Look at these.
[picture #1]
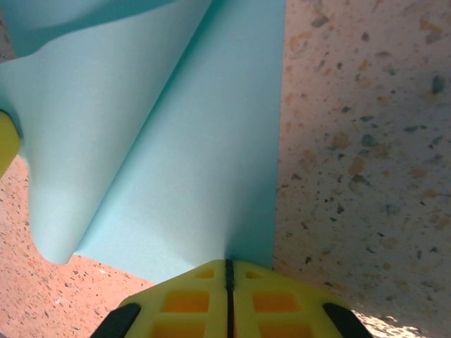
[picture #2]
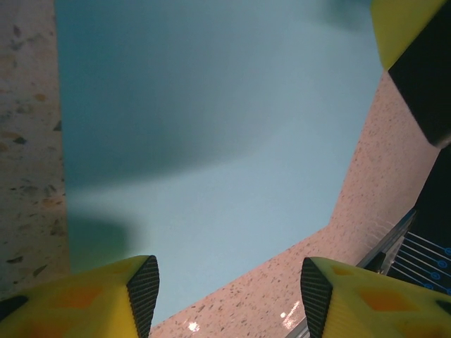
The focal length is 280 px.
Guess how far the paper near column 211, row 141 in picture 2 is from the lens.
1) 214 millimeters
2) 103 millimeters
2
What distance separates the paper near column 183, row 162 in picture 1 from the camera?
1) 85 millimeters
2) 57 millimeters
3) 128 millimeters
1
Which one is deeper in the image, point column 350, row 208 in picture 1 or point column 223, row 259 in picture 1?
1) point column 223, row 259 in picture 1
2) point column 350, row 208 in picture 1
1
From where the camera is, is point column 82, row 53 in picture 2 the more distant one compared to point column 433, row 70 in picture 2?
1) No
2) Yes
1
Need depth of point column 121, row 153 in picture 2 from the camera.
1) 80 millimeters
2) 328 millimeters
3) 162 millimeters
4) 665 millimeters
1
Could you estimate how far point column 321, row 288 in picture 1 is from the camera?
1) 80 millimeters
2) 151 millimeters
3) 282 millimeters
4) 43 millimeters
1
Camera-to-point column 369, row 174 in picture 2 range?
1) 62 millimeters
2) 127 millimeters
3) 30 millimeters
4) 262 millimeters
4
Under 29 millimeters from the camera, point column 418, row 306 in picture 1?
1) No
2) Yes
1
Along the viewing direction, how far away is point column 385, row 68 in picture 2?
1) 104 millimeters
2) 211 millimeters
1
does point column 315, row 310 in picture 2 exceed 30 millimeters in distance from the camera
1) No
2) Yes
2
